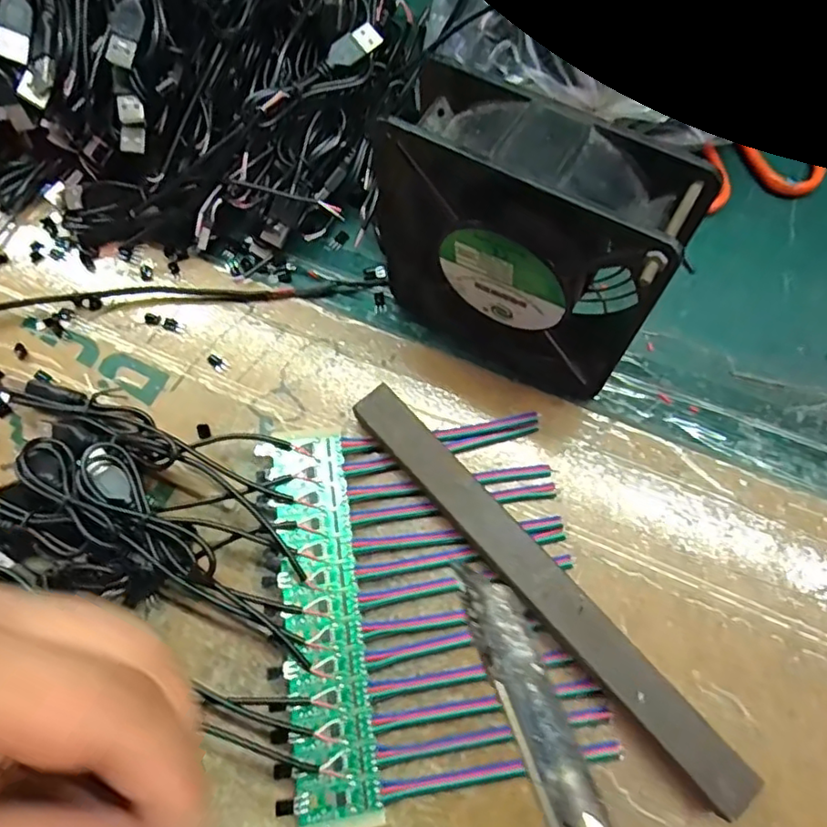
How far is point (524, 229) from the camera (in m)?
0.240
